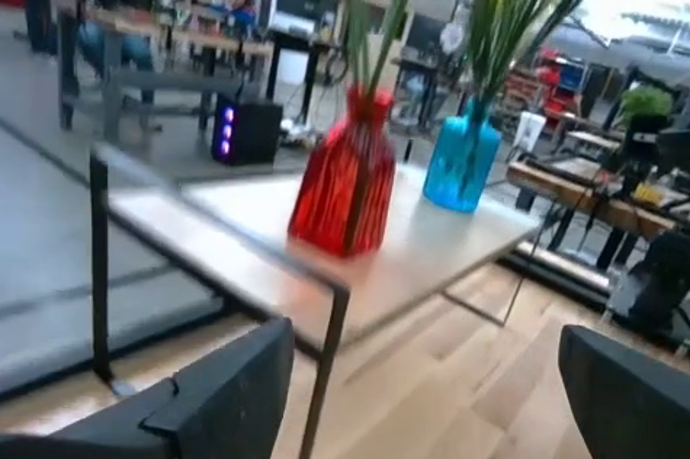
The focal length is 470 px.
[request] An arrow in the image starts at the red vase at (345,196) and ends at the teal vase at (469,138). Ignoring vertical movement, which way does it point, left or right?
[reply] right
[request] Suppose the arm on whichever side of the frame is closer handles the teal vase at (469,138). Is that the right-side arm?
[reply] yes
[request] Would the camera flash's light be stronger by the time it reached the red vase at (345,196) than at the teal vase at (469,138)?
[reply] yes
[request] At a constant speed, which of the teal vase at (469,138) or the red vase at (345,196) would the camera reach sooner if heading straight for it?
[reply] the red vase
